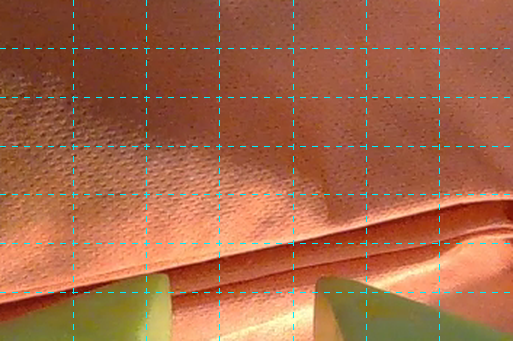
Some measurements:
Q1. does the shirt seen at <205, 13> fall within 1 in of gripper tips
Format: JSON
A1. {"value": false}

